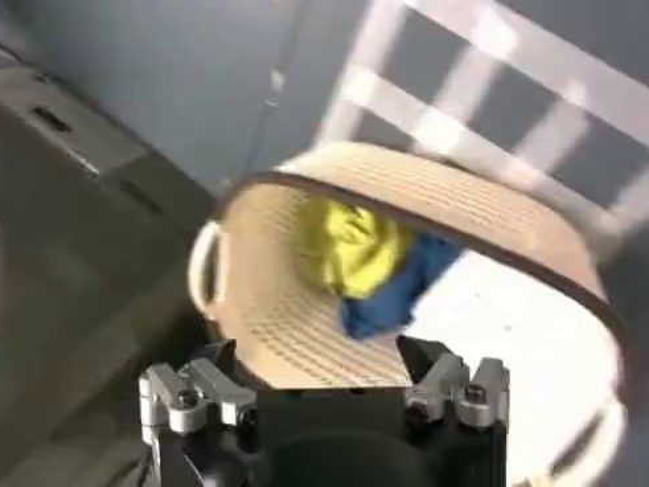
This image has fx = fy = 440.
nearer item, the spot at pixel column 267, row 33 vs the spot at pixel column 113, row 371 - the spot at pixel column 113, row 371
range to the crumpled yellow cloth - 51.3 cm
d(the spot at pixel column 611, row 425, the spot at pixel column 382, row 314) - 28.0 cm
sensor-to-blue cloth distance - 57.0 cm
